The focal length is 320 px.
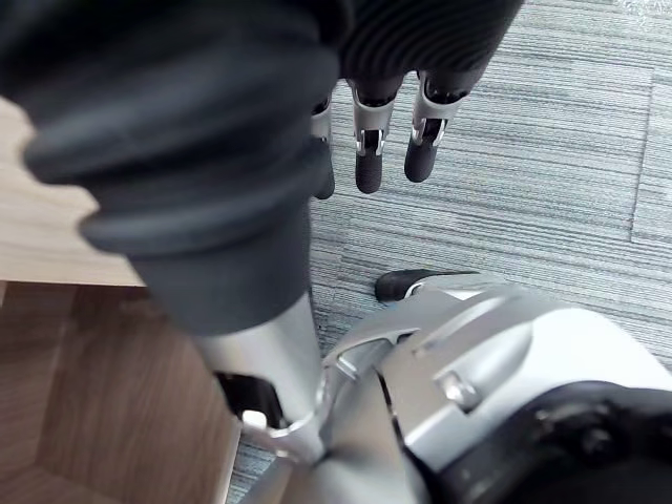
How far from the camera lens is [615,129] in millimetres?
553

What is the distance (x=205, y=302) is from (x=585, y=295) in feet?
2.206

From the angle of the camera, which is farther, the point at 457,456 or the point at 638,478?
the point at 457,456

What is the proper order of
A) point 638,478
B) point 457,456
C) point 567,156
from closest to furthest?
point 638,478 < point 457,456 < point 567,156

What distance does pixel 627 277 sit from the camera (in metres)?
0.532

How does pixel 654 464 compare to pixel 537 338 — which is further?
pixel 537 338

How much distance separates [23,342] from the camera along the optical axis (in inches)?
21.64

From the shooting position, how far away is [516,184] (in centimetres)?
57.6

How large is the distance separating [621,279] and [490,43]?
0.651 metres

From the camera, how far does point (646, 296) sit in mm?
524

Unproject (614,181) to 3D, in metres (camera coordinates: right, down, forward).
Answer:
(0.496, -0.142, 0.547)

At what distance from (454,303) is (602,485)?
0.075 m

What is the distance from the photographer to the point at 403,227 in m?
0.606

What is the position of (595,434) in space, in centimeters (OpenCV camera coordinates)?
(6.0, 3.8, 7.1)

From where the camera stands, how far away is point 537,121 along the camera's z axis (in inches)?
22.77

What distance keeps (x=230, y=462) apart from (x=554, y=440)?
65.1 centimetres

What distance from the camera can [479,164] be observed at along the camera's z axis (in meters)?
0.591

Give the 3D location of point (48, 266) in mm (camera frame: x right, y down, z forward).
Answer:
(-182, 2, 209)

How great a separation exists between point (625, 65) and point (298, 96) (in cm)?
81.0

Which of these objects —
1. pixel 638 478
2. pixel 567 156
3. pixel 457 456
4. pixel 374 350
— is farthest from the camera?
pixel 567 156

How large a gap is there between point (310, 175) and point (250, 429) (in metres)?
0.056

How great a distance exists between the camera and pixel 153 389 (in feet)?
1.908

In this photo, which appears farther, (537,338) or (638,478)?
(537,338)
